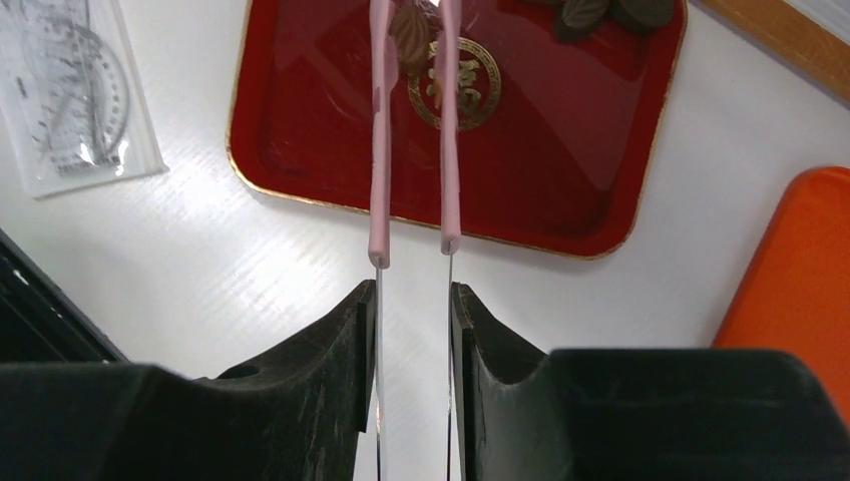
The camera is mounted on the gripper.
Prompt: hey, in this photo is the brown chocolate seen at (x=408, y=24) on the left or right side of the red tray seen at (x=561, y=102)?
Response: left

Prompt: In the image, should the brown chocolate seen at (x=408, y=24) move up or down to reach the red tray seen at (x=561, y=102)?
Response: down

